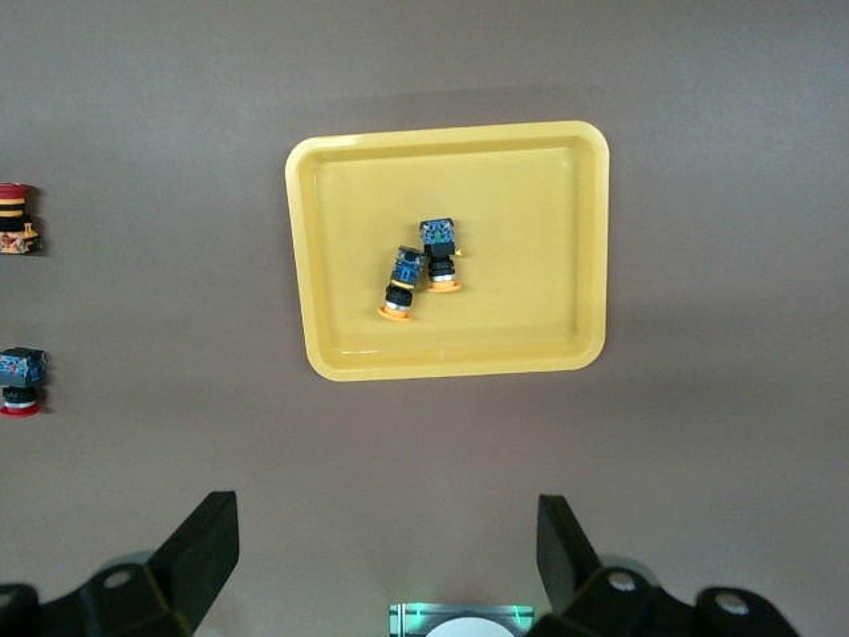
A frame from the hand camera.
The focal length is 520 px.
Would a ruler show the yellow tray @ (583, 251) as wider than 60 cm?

No.

